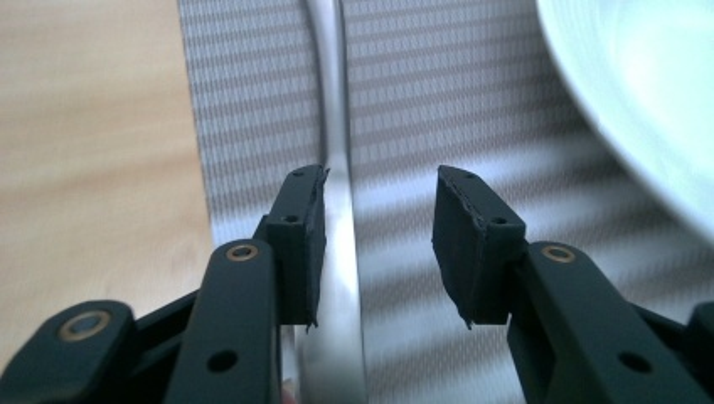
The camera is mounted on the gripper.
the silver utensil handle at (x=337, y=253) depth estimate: 120 millimeters.
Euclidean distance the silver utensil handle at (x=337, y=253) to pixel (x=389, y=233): 20 millimeters.
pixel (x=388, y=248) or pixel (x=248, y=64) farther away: Pixel (x=248, y=64).
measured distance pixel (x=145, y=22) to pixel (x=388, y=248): 142 millimeters.
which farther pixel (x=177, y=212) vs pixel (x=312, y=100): Pixel (x=312, y=100).
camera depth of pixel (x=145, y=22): 156 millimeters.
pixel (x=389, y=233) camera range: 126 millimeters.
